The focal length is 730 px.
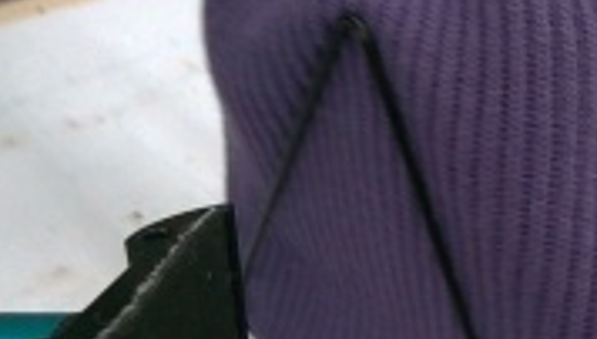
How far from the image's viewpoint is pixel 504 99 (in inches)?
6.99

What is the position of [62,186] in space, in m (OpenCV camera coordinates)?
(-0.134, 0.011, 0.464)

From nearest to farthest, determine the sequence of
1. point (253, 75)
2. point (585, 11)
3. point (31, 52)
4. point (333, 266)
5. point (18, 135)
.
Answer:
point (585, 11), point (253, 75), point (333, 266), point (18, 135), point (31, 52)

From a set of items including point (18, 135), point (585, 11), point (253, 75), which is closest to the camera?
point (585, 11)

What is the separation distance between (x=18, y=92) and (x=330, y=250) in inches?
14.62

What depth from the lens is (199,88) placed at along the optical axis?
1.791ft

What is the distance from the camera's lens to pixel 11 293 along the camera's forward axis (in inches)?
15.46

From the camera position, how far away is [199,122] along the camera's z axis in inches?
20.03

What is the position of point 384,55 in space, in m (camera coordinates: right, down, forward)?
(0.023, -0.030, 0.194)

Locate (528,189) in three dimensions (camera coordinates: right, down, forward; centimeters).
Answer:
(5.8, 0.5, 17.9)

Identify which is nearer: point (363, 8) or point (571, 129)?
point (571, 129)

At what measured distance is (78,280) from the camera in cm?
39.5

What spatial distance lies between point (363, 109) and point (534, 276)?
6.9 centimetres

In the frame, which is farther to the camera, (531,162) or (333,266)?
(333,266)

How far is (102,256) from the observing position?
1.341ft

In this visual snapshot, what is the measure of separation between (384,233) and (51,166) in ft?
1.009

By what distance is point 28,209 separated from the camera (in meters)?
0.449

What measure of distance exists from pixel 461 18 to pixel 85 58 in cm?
46.0

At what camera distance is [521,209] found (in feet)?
0.592

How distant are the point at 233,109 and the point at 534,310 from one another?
0.128m

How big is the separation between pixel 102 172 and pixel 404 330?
0.906 ft

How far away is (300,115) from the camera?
0.233 metres

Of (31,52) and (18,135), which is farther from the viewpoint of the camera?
(31,52)
